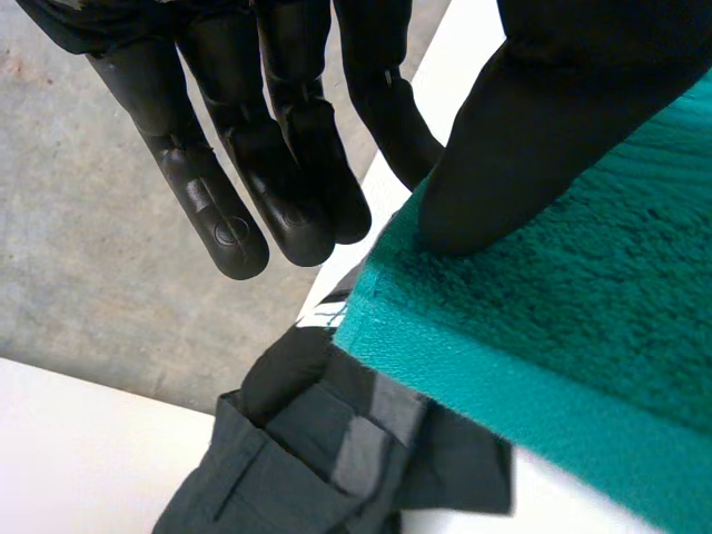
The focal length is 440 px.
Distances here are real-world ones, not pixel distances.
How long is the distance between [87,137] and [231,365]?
33.8cm

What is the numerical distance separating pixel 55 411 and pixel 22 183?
0.263 m

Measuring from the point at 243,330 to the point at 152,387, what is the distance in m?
0.141

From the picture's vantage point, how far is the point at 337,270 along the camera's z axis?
55.9 centimetres

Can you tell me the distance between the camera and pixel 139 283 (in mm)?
553

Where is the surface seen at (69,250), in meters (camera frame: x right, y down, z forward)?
(-0.346, -0.024, 0.521)

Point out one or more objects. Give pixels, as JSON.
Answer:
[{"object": "dark garment", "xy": [323, 455]}]

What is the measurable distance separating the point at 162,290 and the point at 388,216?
12.25 inches

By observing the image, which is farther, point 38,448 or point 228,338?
point 228,338

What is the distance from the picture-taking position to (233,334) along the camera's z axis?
23.82 inches

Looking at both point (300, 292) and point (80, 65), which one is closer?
point (80, 65)

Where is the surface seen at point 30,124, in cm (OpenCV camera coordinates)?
(-36.2, -16.3, 48.0)

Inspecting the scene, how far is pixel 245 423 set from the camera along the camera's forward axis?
0.296 meters

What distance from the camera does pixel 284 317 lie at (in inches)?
24.46

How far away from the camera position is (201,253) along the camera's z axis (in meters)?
0.568

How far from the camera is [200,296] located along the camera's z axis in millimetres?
580

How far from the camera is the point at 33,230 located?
1.657 feet
